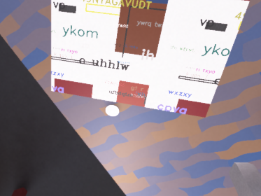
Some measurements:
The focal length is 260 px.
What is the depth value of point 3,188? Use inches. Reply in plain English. From the viewpoint of this photo, point 3,188 is 77.4 inches away.
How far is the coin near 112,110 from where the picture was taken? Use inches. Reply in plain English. The coin near 112,110 lies at roughly 14.5 inches from the camera.
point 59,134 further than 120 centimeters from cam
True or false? true
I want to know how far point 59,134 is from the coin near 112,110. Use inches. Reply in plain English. Taking depth into account, point 59,134 and the coin near 112,110 are 52.2 inches apart.
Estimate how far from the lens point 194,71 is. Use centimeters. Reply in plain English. Seen from the camera, point 194,71 lies at a depth of 33.1 centimeters.
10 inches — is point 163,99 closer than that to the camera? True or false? false
